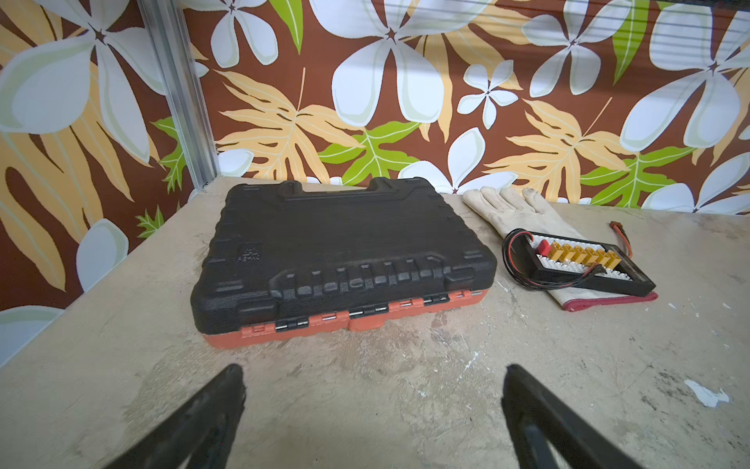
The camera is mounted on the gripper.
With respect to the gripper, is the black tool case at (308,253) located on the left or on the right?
Left

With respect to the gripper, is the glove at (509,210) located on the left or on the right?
Right

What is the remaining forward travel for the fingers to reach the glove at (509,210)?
~0.315 m

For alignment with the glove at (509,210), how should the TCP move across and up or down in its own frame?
Right: 0.215 m / down: 0.068 m

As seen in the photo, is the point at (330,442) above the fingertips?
No

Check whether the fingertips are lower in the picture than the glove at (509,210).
Yes

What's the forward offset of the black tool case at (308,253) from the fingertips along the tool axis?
~0.140 m

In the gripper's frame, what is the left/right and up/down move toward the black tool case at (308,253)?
Left: 0.055 m / down: 0.032 m

